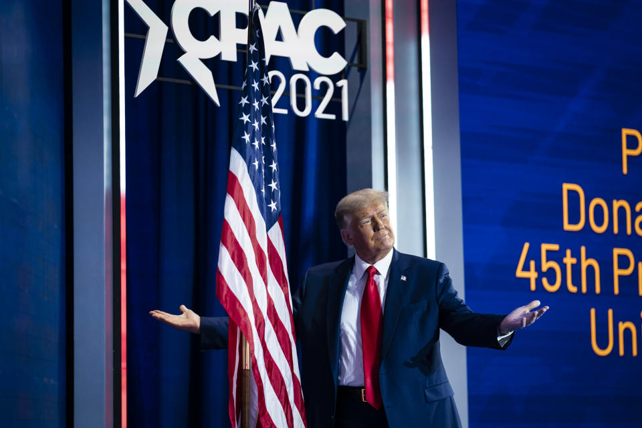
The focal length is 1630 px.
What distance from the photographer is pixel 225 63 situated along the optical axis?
7.19 meters

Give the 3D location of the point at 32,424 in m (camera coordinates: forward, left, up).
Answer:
(5.29, 0.94, -0.68)

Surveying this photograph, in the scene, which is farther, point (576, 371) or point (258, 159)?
point (576, 371)

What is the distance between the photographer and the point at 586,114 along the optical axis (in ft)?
27.5

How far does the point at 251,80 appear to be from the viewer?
5.84m

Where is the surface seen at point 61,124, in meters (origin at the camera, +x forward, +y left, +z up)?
(6.49, 1.03, 0.36)

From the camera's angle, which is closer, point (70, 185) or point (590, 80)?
point (70, 185)

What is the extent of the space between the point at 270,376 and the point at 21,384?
3.20 feet

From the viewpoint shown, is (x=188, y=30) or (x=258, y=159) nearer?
(x=258, y=159)

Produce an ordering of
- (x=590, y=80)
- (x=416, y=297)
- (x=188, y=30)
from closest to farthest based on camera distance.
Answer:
(x=416, y=297)
(x=188, y=30)
(x=590, y=80)

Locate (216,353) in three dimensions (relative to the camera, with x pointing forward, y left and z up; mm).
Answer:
(6855, 440, -587)

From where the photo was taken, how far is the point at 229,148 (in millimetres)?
7078

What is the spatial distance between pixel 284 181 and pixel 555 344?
1628mm

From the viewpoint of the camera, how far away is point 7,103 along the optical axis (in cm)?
459

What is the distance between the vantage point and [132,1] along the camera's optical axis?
6.90m

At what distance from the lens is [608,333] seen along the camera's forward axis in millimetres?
8141

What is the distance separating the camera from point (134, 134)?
688cm

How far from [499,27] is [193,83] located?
1.87 m

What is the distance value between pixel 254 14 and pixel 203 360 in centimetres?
162

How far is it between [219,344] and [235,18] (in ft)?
6.36

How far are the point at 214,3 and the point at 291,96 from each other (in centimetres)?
56

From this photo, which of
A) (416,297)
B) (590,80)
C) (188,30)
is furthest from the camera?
(590,80)

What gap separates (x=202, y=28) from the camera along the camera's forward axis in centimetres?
717
